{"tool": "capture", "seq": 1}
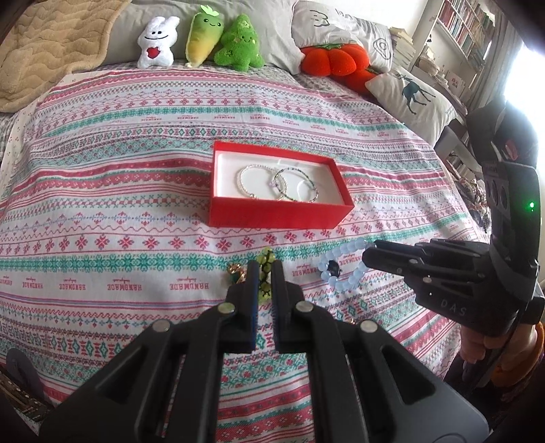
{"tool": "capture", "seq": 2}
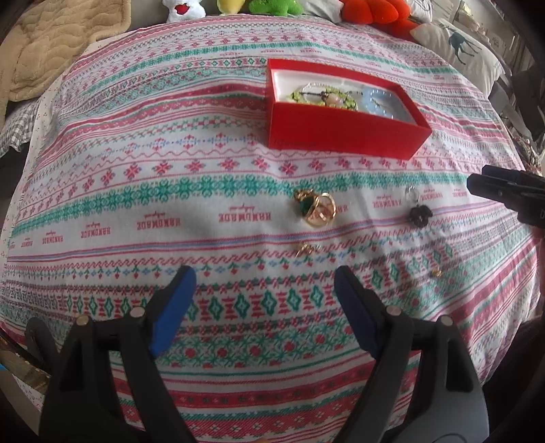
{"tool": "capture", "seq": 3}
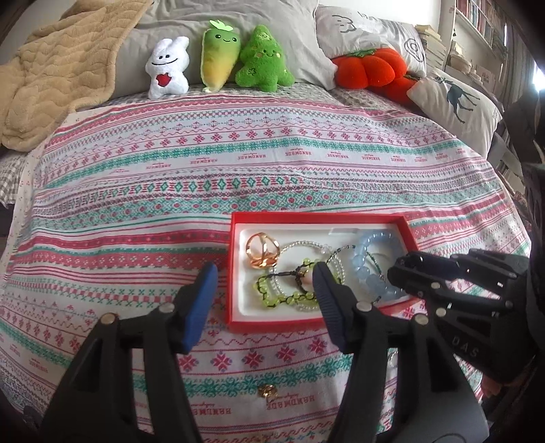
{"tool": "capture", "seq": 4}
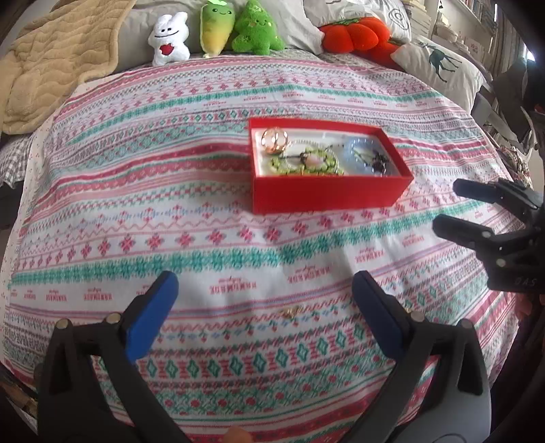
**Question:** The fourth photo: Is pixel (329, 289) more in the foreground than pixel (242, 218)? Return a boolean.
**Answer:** true

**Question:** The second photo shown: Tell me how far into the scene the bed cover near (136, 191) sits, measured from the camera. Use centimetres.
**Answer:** 15 centimetres

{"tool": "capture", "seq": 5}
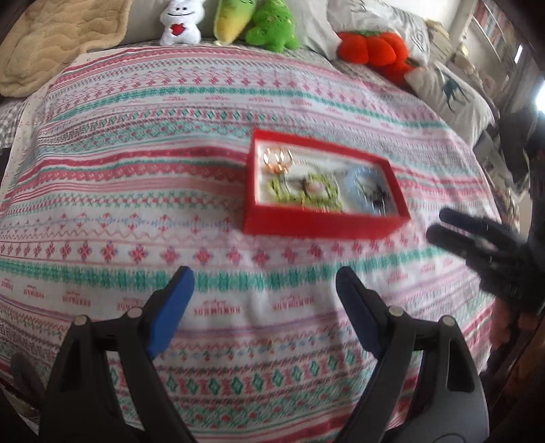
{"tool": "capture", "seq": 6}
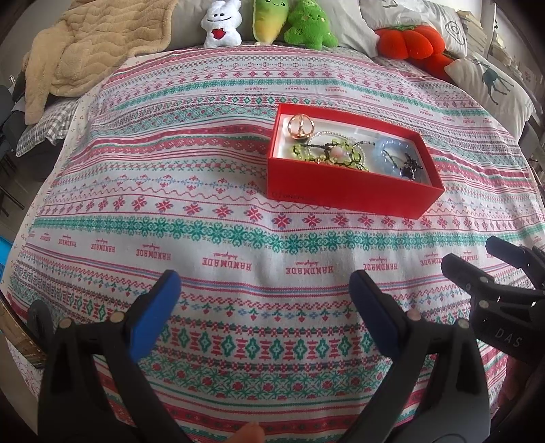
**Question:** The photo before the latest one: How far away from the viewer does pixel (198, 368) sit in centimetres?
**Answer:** 13 centimetres

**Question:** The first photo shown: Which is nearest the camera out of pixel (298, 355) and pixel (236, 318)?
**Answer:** pixel (236, 318)

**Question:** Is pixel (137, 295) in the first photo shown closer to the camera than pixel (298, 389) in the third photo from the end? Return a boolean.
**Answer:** false

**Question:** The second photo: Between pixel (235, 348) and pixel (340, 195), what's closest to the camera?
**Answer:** pixel (235, 348)

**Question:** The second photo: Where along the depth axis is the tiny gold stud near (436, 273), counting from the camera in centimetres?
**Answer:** 15 centimetres

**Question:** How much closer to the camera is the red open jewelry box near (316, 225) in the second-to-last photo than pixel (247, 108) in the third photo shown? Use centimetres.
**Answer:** 15 centimetres

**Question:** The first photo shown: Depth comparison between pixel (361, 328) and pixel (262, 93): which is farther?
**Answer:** pixel (262, 93)

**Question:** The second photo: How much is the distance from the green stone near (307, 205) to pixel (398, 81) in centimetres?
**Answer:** 38 centimetres

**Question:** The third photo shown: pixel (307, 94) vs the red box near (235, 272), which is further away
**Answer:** pixel (307, 94)

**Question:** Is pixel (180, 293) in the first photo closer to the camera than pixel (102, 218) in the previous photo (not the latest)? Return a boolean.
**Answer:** false

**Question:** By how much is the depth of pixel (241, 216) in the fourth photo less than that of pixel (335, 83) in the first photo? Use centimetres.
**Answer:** 54 centimetres

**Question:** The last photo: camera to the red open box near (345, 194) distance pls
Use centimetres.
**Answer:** 18 centimetres

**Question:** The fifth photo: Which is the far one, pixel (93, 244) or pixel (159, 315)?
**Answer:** pixel (93, 244)

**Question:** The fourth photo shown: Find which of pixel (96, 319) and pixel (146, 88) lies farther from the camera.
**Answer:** pixel (146, 88)

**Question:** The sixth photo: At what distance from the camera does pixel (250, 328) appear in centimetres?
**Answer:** 14 centimetres

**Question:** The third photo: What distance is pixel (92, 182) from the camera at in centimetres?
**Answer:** 24 centimetres

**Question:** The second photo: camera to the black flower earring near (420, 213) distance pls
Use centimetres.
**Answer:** 17 centimetres

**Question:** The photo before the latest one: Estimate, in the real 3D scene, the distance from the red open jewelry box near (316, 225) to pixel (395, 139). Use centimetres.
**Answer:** 35 centimetres

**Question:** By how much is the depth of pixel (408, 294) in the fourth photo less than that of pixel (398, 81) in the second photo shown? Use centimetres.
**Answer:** 13 centimetres

